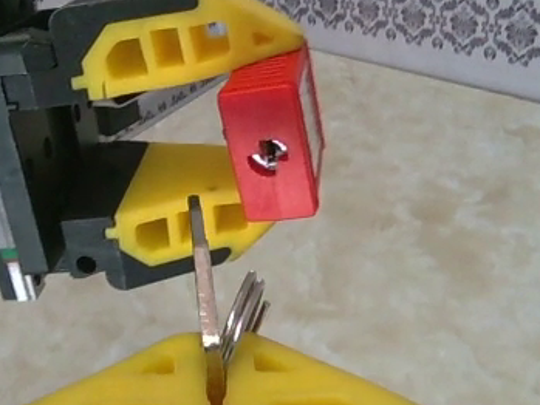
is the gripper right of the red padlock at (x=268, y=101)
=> No
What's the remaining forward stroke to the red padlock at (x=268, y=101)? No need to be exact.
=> 7 cm
